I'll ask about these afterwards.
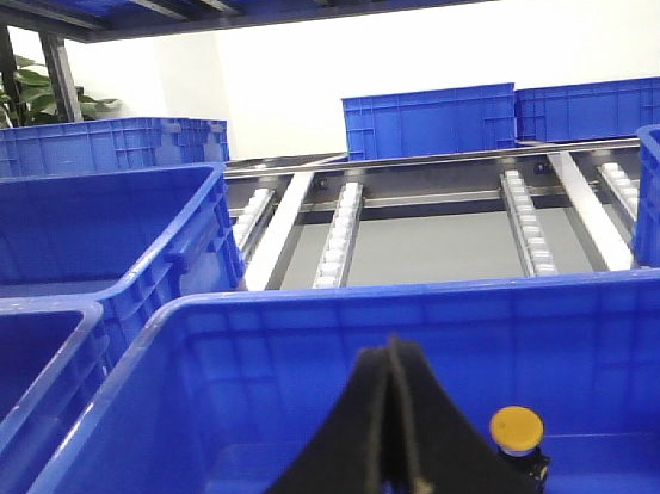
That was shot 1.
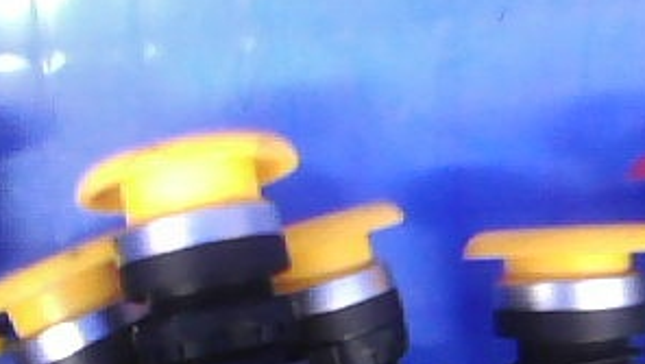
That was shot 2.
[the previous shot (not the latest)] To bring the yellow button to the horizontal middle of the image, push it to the left.
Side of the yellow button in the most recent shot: left.
